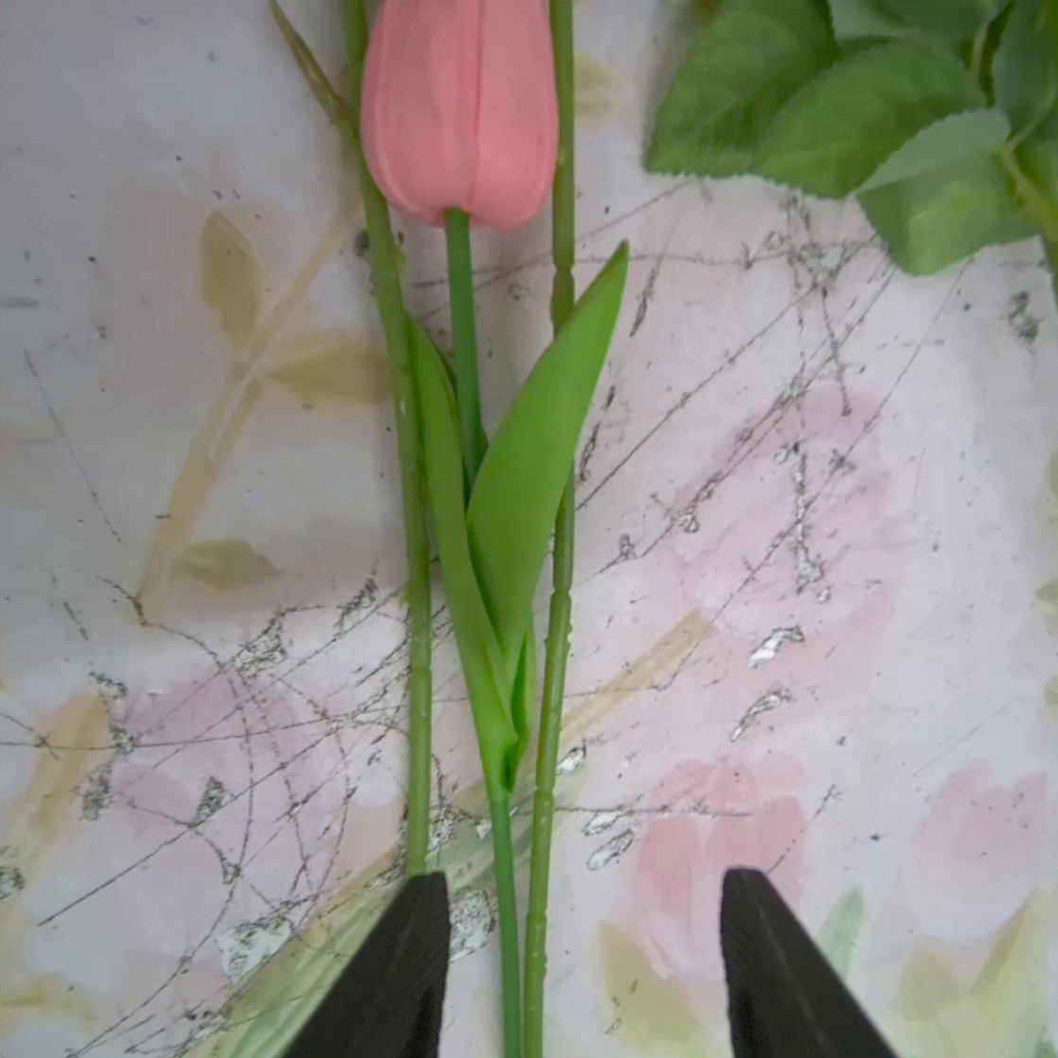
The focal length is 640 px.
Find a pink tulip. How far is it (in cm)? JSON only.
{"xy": [461, 107], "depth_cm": 11.1}
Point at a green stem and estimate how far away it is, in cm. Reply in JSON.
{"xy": [461, 280], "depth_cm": 12.9}
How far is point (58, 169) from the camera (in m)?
0.13
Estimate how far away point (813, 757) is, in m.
0.19
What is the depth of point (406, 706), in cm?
16.5
